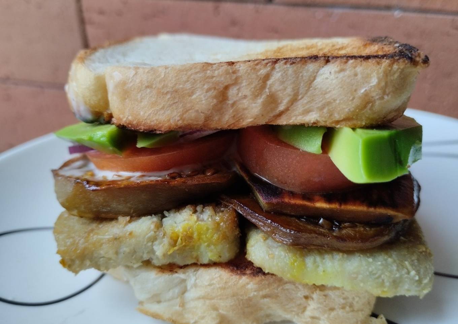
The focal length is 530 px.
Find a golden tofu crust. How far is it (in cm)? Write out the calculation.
Pixel: (149, 238)
Edges: (58, 245), (239, 232)
Apparent size = sqrt((239 - 58)^2 + (245 - 232)^2) = 181 px
Actual size: about 6.0 cm
Depth = focal length * actual size / apparent size = 530 * 6.0 / 181 = 17.6 cm
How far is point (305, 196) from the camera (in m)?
0.165
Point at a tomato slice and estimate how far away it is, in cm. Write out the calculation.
Pixel: (166, 154)
Edges: (94, 164), (230, 145)
Apparent size = sqrt((230 - 94)^2 + (164 - 145)^2) = 137 px
Actual size: about 4.7 cm
Depth = focal length * actual size / apparent size = 530 * 4.7 / 137 = 18.2 cm
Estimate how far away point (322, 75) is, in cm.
15.3
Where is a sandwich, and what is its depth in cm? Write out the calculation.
Pixel: (245, 176)
Edges: (53, 171), (418, 193)
Apparent size = sqrt((418 - 53)^2 + (193 - 171)^2) = 366 px
Actual size: about 11.9 cm
Depth = focal length * actual size / apparent size = 530 * 11.9 / 366 = 17.2 cm
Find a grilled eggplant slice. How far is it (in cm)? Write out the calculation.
Pixel: (316, 228)
Edges: (220, 198), (394, 239)
Apparent size = sqrt((394 - 220)^2 + (239 - 198)^2) = 179 px
Actual size: about 5.5 cm
Depth = focal length * actual size / apparent size = 530 * 5.5 / 179 = 16.3 cm
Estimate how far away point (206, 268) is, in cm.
17.6
